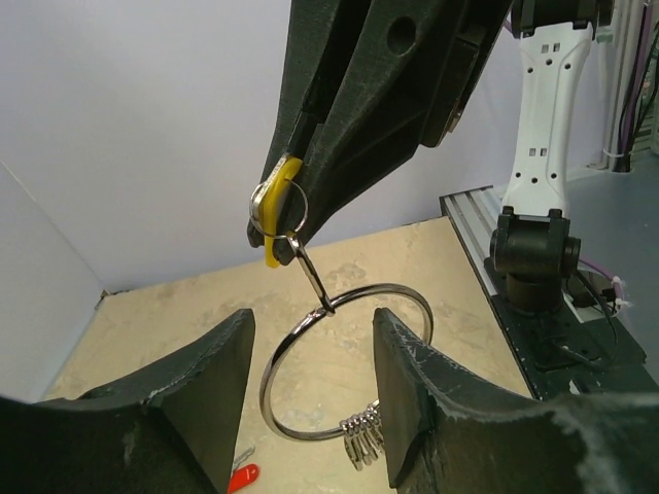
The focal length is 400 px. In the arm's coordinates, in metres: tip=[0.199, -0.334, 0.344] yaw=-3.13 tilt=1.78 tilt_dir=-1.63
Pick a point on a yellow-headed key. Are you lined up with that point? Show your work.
Yellow-headed key: at (273, 221)
Spot straight below the gripper: (312, 317)
Error right in the image: about 0.000 m
Error up in the image: about 0.003 m
Image right, in the arm's axes = (cos(yaw), sin(yaw)) = (cos(-3.13), sin(-3.13)) = (-1.000, -0.012)
Image up, in the arm's axes = (-sin(yaw), cos(yaw)) = (0.012, -1.000)
Move = error right * image right + error up * image up = 0.000 * (-1.000, -0.012) + 0.003 * (0.012, -1.000) = (0.000, -0.003) m
Goal = tip + move = (0.199, -0.334) + (0.000, -0.003) = (0.199, -0.337) m
Length of the move = sqrt(0.000^2 + (-0.003)^2) = 0.003 m
Lined up (within 0.02 m)? 0.003 < 0.02, so yes
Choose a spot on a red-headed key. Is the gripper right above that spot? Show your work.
Red-headed key: at (244, 478)
Spot straight below the gripper: (312, 317)
Error right in the image: about -0.188 m
Error up in the image: about 0.109 m, ignoring height (the point only appears below the landing spot because of the viewpoint)
Image right, in the arm's axes = (cos(yaw), sin(yaw)) = (cos(-3.13), sin(-3.13)) = (-1.000, -0.012)
Image up, in the arm's axes = (-sin(yaw), cos(yaw)) = (0.012, -1.000)
Move = error right * image right + error up * image up = -0.188 * (-1.000, -0.012) + 0.109 * (0.012, -1.000) = (0.189, -0.107) m
Goal = tip + move = (0.199, -0.334) + (0.189, -0.107) = (0.388, -0.441) m
Length of the move = sqrt(0.189^2 + (-0.107)^2) = 0.217 m
Lined up (within 0.02 m)? 0.217 >= 0.02, so no
